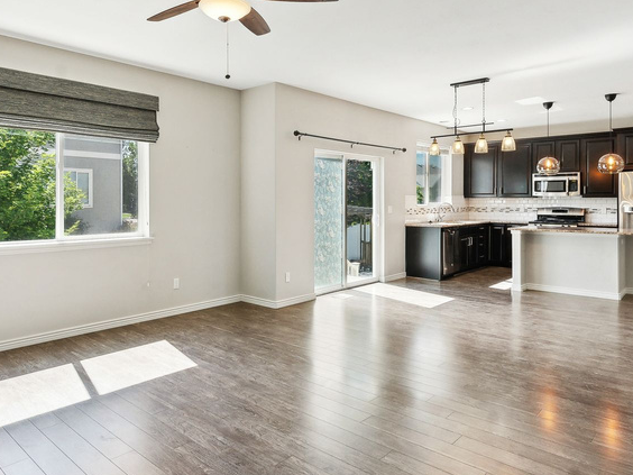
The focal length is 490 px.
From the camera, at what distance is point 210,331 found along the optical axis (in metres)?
4.65

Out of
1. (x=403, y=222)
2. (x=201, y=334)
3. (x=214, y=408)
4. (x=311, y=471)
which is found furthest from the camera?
(x=403, y=222)

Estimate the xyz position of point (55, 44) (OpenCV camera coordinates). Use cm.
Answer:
(-229, -169, 394)

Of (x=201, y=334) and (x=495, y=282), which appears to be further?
(x=495, y=282)

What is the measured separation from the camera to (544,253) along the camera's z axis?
714 cm

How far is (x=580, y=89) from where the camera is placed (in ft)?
20.5

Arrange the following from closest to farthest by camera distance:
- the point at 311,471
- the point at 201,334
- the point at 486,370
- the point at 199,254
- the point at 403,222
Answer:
the point at 311,471 → the point at 486,370 → the point at 201,334 → the point at 199,254 → the point at 403,222

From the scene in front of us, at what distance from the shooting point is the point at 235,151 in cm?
584

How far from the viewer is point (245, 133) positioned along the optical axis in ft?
19.2

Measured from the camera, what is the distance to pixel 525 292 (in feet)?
23.1

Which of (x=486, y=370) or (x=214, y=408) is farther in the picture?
(x=486, y=370)

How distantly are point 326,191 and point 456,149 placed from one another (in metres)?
1.68

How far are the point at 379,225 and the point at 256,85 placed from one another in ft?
9.50

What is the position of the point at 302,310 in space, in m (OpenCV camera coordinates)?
(-0.19, 0.81, 5.60)

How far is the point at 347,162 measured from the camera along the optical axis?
22.6ft

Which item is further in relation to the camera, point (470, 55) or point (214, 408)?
point (470, 55)

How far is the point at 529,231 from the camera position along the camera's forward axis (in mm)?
7105

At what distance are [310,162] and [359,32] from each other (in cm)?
235

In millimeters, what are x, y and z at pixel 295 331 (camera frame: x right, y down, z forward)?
(-228, 888, 4734)

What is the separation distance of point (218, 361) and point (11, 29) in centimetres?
311

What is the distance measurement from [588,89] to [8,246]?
6.56 meters

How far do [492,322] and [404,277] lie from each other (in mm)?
2720

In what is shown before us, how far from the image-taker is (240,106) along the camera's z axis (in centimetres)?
588
